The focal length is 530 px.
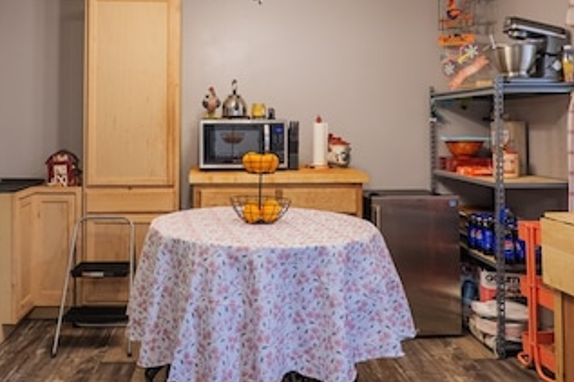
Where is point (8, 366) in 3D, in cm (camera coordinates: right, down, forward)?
(-149, 92, 282)

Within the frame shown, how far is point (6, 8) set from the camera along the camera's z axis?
360 cm

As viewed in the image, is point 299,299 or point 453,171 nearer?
point 299,299

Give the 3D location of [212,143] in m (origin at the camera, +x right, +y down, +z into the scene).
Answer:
(-0.50, -0.32, 3.48)

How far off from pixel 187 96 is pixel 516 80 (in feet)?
7.01

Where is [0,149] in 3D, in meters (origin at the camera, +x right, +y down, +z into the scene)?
(-2.11, -0.30, 3.70)

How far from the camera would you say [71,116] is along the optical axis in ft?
12.3

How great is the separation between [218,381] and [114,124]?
2.06 meters

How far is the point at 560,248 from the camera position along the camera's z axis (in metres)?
2.44

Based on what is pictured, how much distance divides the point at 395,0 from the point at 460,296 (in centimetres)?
210

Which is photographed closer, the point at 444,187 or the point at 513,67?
the point at 513,67

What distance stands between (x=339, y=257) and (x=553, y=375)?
5.52ft

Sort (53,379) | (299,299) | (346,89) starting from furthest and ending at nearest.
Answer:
1. (346,89)
2. (53,379)
3. (299,299)

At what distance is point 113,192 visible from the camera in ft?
11.2

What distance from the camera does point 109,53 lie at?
327 cm

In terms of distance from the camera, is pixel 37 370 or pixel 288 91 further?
pixel 288 91

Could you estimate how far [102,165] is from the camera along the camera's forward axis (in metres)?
3.36

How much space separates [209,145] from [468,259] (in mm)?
1845

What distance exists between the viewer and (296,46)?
3903 millimetres

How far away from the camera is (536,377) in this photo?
9.90 ft

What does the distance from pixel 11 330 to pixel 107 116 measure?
1459 millimetres

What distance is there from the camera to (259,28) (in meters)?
3.84

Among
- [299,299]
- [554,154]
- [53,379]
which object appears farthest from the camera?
[554,154]
